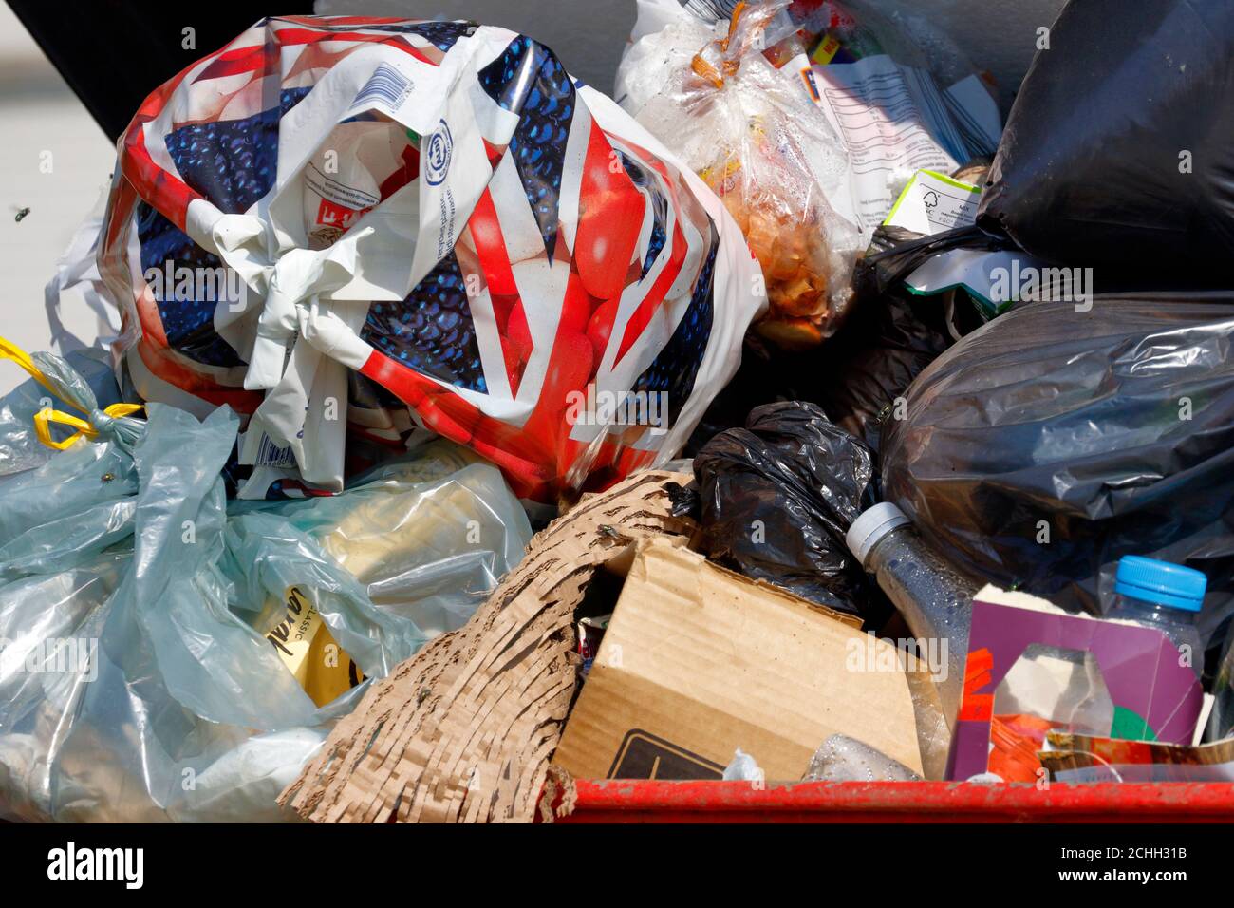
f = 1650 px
From the image, the width of the black bin bag seen at (790, 504) is estimated at 8.6 cm.
The red white and blue plastic bag seen at (420, 255) is approximately 28.9 cm in width.
The scene depth at the cardboard box is 65.7 cm.
